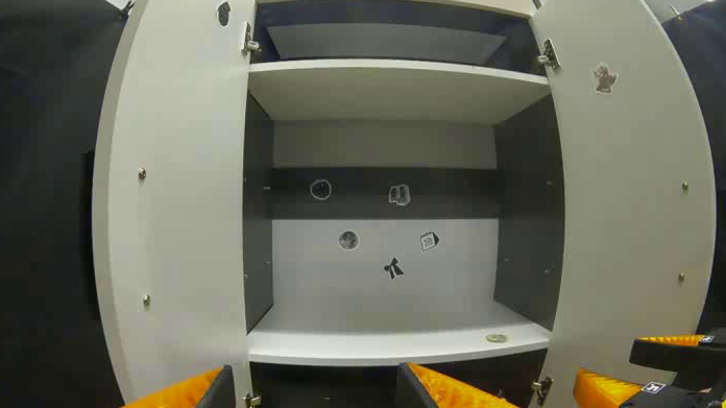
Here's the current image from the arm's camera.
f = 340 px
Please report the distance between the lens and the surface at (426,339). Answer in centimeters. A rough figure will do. 43 cm.
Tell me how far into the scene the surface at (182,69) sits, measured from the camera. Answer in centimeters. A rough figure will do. 22 cm.
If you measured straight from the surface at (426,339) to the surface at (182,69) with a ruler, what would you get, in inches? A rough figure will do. 18 in.
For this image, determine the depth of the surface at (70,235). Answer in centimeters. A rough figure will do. 63 cm.
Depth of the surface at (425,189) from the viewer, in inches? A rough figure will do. 27 in.
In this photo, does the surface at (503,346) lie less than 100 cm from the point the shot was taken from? Yes.
